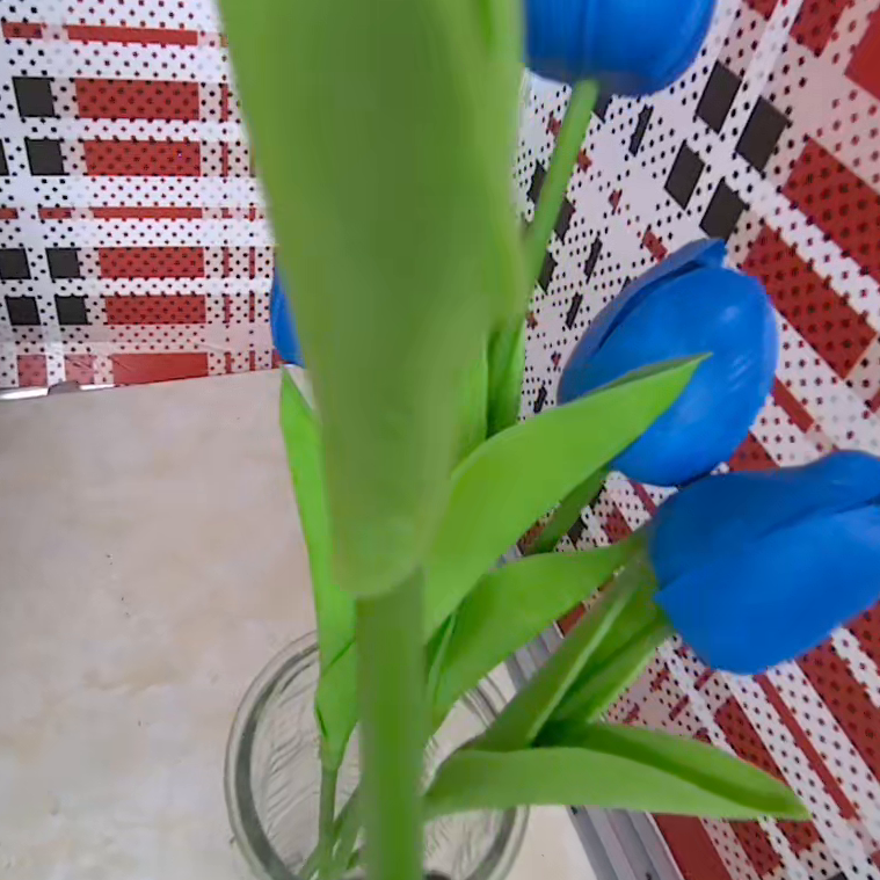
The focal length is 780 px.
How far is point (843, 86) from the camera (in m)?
0.283
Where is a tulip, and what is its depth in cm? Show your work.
Location: (690, 307)
Endpoints: (611, 300), (747, 435)
Size in the image = √((747 − 611)² + (435 − 300)²) = 192 px
Real size ≈ 3.3 cm
Depth = focal length × real size / size in the image = 780 × 3.3 / 192 = 13.4 cm
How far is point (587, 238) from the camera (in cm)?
44.0
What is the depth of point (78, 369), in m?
0.559
